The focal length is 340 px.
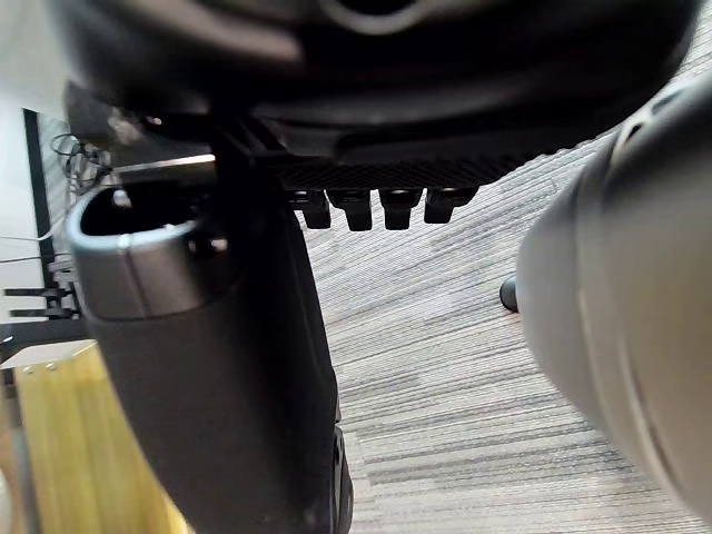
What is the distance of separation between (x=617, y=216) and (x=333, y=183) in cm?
7.0

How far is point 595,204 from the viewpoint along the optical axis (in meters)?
0.088

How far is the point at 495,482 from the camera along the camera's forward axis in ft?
1.751

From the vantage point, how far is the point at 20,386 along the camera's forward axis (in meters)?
0.333

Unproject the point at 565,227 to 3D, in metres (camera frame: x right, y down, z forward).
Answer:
(0.085, -0.019, 0.141)

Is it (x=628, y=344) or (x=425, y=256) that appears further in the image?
(x=425, y=256)

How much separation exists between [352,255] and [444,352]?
251 mm

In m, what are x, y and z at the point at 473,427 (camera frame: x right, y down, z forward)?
(0.179, 0.258, 0.551)

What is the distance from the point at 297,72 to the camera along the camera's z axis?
1.47 inches

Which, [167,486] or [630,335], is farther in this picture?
[630,335]

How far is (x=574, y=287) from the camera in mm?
139

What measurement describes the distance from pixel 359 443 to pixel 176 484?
66.3 centimetres

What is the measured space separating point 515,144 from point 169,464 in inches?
2.80

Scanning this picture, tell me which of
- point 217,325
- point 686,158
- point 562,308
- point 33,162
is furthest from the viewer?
point 33,162

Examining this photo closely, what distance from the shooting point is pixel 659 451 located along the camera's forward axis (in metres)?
0.117

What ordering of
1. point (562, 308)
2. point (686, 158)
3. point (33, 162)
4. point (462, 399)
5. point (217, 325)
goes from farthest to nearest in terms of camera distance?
point (33, 162) > point (462, 399) > point (562, 308) > point (686, 158) > point (217, 325)

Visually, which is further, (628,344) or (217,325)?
(628,344)

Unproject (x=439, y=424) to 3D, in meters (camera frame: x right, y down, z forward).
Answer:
(0.129, 0.264, 0.576)

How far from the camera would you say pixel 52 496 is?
33.2 centimetres

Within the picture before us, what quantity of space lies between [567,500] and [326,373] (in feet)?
2.006

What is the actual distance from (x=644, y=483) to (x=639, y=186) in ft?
1.906

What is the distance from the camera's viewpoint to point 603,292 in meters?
0.123

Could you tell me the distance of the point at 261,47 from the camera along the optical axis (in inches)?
1.36
